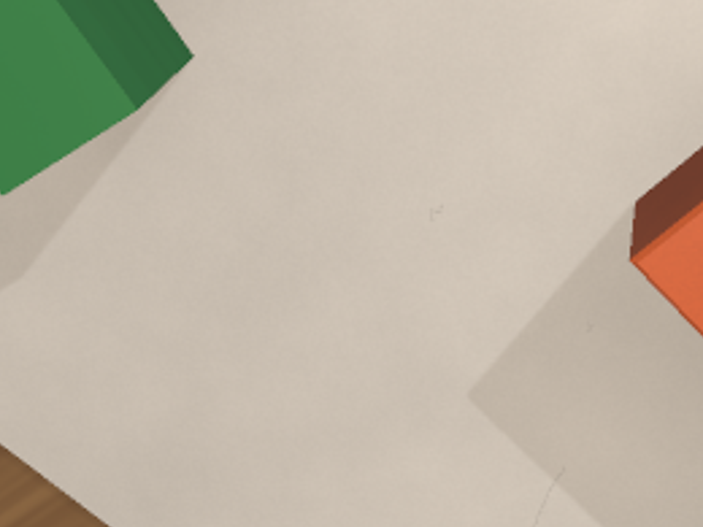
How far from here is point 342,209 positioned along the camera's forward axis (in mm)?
259

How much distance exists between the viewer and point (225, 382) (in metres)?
0.279

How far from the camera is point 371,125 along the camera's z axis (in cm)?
25.1

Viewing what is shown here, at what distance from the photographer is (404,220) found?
0.844ft

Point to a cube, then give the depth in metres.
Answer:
(41, 49), 0.227 metres

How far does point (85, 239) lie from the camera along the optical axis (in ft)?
0.894

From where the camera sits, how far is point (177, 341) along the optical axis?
0.911 feet

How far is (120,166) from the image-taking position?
0.869 feet
